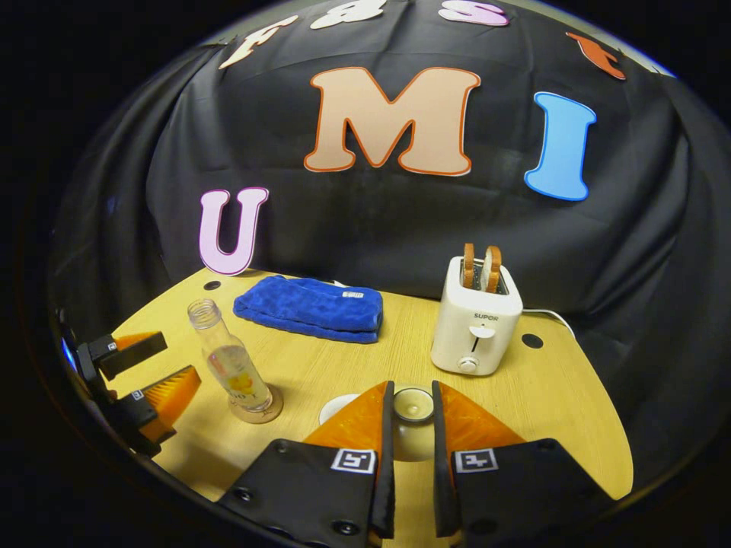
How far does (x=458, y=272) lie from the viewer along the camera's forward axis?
413mm

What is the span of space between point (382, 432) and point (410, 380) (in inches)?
12.40

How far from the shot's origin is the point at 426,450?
0.090 meters

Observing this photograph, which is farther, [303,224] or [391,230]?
[303,224]

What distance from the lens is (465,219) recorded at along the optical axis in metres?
0.496

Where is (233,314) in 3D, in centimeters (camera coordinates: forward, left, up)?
(51.8, 32.1, -10.4)

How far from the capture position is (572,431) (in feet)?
0.643

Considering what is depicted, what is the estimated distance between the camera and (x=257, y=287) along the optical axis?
552 millimetres

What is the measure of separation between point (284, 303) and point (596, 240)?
0.731 meters

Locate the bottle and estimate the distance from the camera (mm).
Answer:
(231, 369), 238 mm

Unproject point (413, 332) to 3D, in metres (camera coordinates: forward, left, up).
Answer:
(0.492, -0.097, -0.141)

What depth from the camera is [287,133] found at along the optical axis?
1.630ft

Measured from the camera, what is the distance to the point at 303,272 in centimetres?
71.0

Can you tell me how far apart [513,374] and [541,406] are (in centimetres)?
9.2

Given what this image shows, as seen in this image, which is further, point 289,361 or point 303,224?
point 303,224

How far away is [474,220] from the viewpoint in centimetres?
48.8

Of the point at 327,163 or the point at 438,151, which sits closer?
the point at 438,151

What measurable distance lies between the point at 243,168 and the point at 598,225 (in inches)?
36.03
